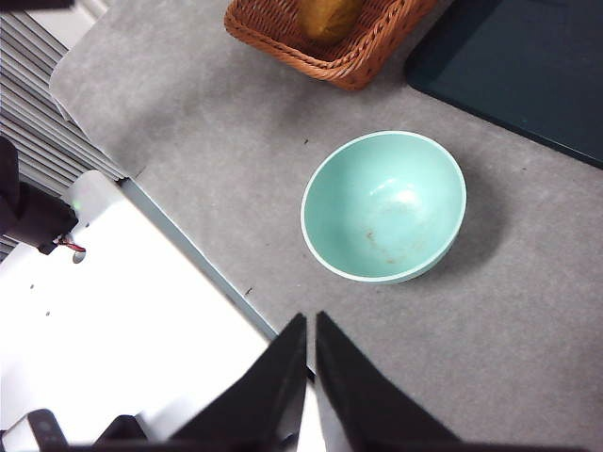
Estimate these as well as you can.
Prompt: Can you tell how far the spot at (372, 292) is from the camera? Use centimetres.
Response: About 34 centimetres

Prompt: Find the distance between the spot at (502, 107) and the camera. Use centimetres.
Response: About 35 centimetres

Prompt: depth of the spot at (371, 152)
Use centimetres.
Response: About 34 centimetres

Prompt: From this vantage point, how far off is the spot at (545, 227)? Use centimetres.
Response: About 31 centimetres

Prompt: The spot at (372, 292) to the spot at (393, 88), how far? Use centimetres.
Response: About 20 centimetres

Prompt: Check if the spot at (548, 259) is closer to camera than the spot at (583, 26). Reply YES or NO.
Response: YES

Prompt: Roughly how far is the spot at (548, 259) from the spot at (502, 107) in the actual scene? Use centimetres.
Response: About 13 centimetres

